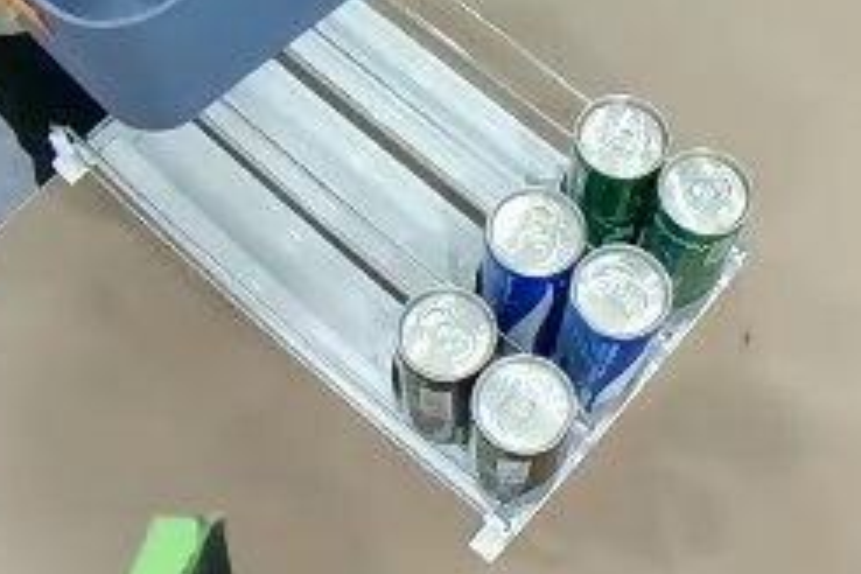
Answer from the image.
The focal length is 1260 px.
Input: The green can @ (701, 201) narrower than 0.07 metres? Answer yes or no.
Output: yes
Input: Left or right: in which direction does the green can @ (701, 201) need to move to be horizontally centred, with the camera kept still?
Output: left
